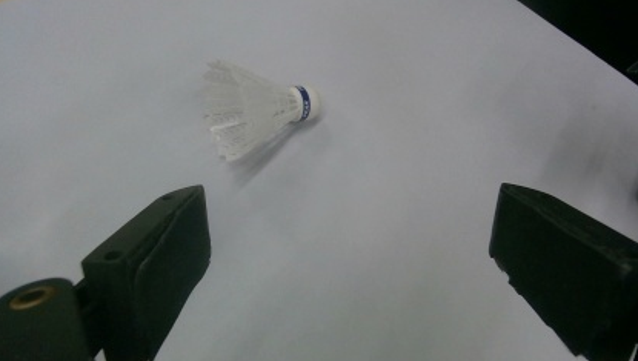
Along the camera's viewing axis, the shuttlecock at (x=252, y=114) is 20 centimeters out.
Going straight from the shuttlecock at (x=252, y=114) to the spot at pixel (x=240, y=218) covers 7 centimeters.
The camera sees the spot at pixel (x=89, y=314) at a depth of 6 centimeters.
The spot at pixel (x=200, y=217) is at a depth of 9 centimeters.
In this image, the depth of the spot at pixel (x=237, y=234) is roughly 21 centimeters.
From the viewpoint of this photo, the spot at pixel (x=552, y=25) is 39 centimeters away.
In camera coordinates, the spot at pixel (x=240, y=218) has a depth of 22 centimeters.
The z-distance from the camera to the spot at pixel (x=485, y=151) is 29 centimeters.
